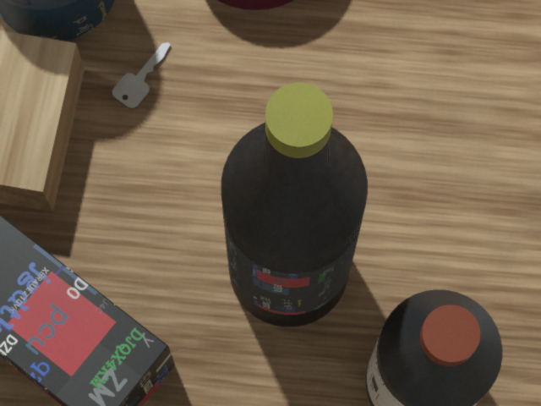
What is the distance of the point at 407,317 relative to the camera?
0.82 metres

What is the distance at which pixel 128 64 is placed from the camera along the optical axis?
100.1cm

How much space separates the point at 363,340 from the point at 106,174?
0.20 m

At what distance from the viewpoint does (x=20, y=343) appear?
0.88 metres

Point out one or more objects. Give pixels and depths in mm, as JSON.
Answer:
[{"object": "bottle", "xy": [434, 353], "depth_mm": 784}]

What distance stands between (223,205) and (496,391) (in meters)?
0.26

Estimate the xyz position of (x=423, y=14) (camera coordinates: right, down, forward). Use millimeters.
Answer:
(101, -125, 1011)

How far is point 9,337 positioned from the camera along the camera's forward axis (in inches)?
34.75

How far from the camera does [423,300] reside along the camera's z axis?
832 mm

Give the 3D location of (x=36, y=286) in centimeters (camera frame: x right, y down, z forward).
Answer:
(-13.7, 4.9, 89.1)

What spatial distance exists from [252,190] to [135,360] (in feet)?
0.57

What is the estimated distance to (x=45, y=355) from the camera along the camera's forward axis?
0.88 m

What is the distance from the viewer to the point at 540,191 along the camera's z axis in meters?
0.98

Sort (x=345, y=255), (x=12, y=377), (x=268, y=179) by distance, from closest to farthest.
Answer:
1. (x=268, y=179)
2. (x=345, y=255)
3. (x=12, y=377)

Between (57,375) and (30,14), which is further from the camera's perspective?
(30,14)

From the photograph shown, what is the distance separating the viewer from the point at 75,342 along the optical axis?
88.2cm

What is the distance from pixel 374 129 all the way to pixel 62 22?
212mm

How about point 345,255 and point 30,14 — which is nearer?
point 345,255
